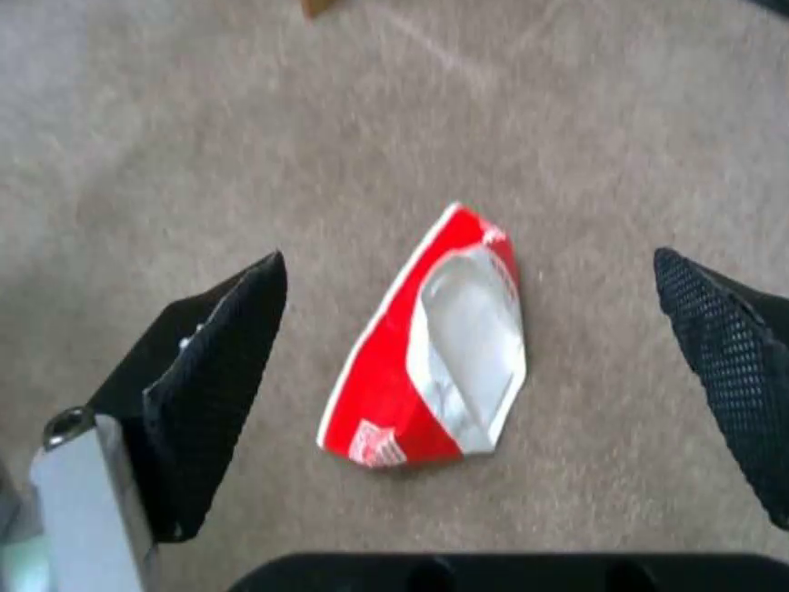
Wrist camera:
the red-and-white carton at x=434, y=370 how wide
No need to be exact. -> The red-and-white carton at x=434, y=370: about 10 centimetres.
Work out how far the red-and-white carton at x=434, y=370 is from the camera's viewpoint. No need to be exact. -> 25 centimetres, roughly.
